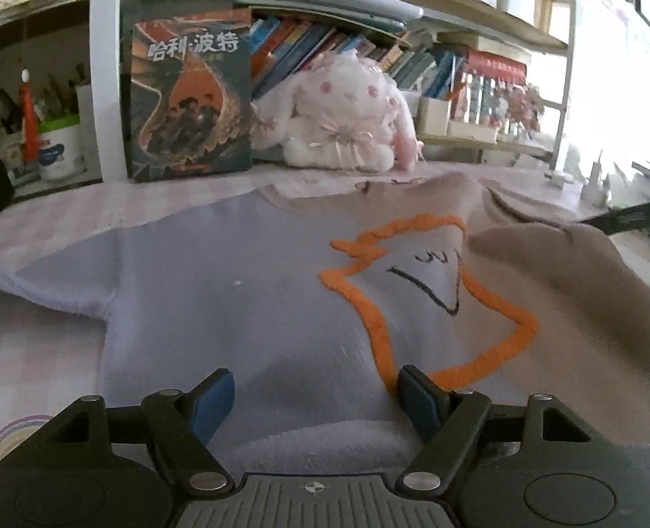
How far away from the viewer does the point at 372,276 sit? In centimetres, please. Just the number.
24.3
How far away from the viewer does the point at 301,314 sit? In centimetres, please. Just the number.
20.5
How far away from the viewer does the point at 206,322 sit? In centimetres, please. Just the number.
19.4
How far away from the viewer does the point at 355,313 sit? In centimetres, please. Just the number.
20.8
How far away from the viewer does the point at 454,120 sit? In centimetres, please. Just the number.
66.5
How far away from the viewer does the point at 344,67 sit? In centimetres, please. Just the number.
44.8
